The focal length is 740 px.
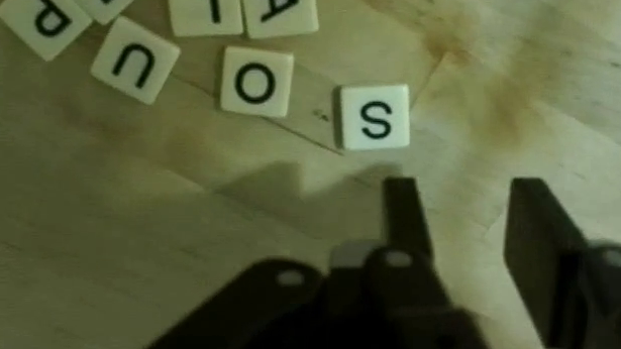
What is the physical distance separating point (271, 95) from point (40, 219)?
0.268 feet

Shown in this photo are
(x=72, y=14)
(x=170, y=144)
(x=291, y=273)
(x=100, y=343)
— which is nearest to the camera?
(x=291, y=273)

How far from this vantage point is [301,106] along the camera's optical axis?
208 mm

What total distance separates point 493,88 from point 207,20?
80mm

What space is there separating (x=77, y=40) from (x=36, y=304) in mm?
90

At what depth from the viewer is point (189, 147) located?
21.4 cm

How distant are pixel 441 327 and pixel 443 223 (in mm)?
126

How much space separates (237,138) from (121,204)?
42 mm

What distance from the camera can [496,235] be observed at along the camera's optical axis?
226mm

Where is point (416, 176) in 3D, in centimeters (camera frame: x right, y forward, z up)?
(3.1, 21.7, 0.0)

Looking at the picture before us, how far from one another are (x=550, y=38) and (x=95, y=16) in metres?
0.121

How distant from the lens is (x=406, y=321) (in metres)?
0.102

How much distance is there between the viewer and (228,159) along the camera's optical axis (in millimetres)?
216

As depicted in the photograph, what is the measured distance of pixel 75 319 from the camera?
0.792 feet

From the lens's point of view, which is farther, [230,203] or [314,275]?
[230,203]

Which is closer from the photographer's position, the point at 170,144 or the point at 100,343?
the point at 170,144

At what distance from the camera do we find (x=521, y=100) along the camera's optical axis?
0.679ft

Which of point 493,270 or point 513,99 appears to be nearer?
point 513,99

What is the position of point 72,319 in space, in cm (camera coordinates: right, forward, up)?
(-7.6, 24.1, -4.6)

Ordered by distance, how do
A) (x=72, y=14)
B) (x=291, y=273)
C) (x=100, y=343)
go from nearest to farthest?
(x=291, y=273) → (x=72, y=14) → (x=100, y=343)

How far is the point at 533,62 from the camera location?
0.662 ft

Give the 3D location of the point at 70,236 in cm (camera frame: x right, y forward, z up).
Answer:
(-7.3, 22.8, -1.9)

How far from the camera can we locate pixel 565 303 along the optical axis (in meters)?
0.139
